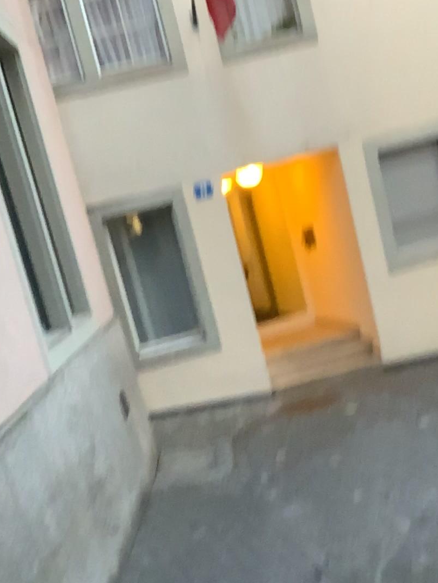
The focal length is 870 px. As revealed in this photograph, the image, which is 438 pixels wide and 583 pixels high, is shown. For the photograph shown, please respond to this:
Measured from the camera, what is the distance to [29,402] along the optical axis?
4143 millimetres

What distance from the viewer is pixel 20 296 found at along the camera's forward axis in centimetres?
482

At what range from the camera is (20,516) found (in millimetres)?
3536

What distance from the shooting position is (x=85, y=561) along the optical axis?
14.8ft
